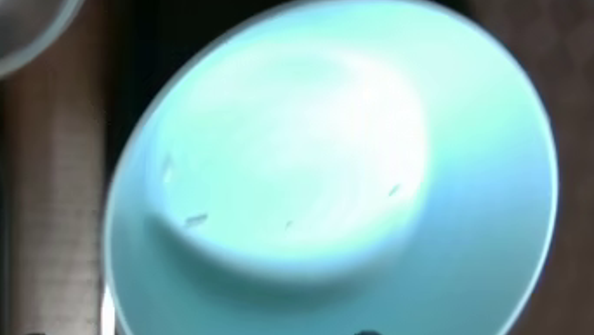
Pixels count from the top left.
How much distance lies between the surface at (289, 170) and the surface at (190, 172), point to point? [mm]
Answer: 32 mm
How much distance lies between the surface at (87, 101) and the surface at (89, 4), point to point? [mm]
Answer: 28 mm
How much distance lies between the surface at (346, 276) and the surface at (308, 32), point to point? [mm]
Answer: 83 mm
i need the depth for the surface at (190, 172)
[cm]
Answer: 17.2 cm
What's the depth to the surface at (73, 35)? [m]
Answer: 0.153 m
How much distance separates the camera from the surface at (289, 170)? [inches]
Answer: 7.2 in
